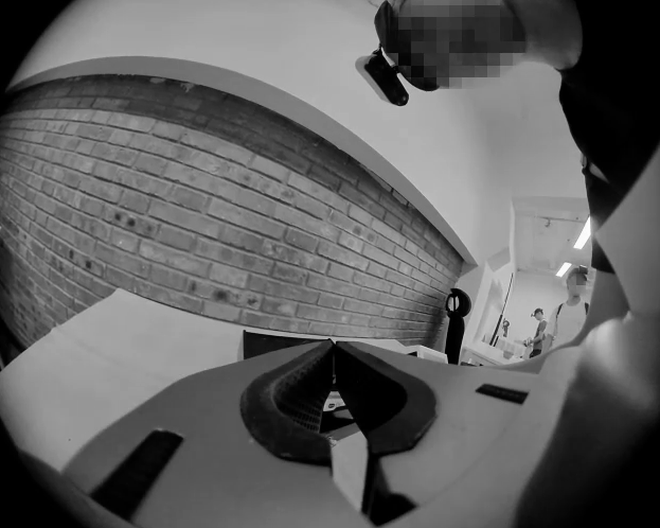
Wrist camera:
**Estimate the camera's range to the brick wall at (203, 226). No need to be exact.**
About 38 cm.

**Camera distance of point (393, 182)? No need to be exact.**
About 56 cm.

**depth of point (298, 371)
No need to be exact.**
About 7 cm.

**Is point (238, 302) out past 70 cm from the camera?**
Nope.

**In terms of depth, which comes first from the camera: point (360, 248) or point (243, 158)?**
Point (243, 158).

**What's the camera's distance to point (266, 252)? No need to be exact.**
About 47 cm.

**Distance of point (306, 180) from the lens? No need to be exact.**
About 49 cm.

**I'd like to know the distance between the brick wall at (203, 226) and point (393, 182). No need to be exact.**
About 67 cm.

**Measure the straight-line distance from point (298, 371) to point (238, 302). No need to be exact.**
About 47 cm.

